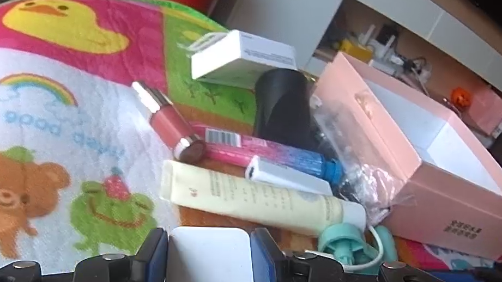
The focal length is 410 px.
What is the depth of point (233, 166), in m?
0.278
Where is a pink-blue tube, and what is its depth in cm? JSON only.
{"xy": [260, 151], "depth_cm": 28.4}
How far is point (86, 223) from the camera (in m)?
0.185
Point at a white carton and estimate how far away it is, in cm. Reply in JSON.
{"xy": [243, 59], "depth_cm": 31.5}
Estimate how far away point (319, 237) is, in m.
0.234
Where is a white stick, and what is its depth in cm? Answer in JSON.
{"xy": [287, 177], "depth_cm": 25.7}
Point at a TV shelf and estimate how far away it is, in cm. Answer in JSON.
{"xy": [436, 6], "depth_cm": 176.1}
